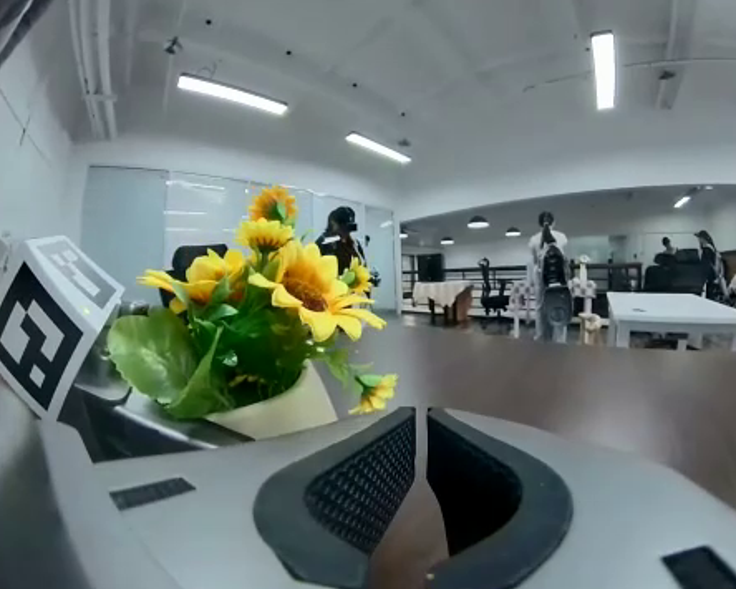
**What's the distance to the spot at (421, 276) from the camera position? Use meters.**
around 4.263 m

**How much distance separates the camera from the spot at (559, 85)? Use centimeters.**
around 218.8 cm

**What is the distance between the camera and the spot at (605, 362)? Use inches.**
around 15.0 in

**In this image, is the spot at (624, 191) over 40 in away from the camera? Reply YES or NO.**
YES

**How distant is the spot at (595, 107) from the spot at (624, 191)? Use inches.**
around 57.2 in

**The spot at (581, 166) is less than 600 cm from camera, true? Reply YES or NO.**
YES

